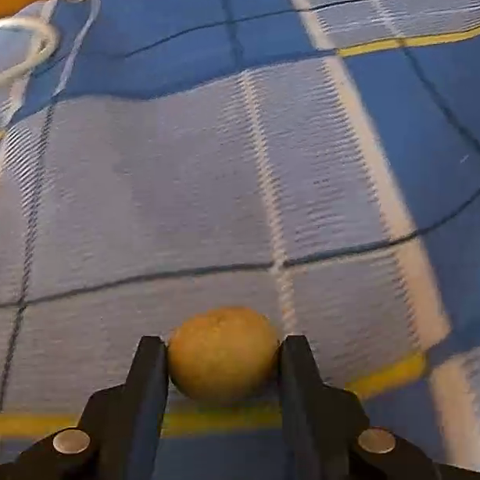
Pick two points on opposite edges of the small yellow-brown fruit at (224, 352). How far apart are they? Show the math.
True size ≈ 2.4 cm
Edges: (221, 307), (228, 404)
Apparent size = √((228 − 221)² + (404 − 307)²) = 97 px
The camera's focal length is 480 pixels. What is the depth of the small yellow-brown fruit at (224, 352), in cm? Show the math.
Distance = focal length × true size ÷ apparent size = 480 × 2.4 ÷ 97 = 11.9 cm
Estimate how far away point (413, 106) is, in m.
0.177
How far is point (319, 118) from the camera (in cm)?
18.2
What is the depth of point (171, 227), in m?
0.167
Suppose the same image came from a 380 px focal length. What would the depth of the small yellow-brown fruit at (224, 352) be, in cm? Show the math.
Distance = focal length × true size ÷ apparent size = 380 × 2.4 ÷ 97 = 9.4 cm
